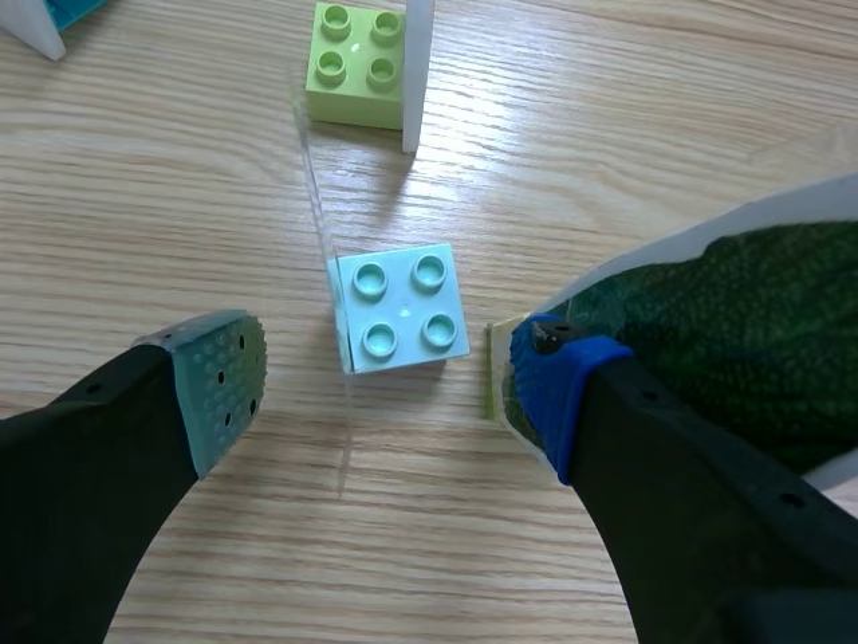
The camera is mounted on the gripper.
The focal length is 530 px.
What's the range from the camera to the green brick at (355,46)?
[A] 24 cm
[B] 17 cm
B
I need the width of the light blue brick at (400,324).
[A] 4 cm
[B] 2 cm
A
Could you estimate how far the light blue brick at (400,324) is from the camera?
[A] 15 cm
[B] 31 cm
A
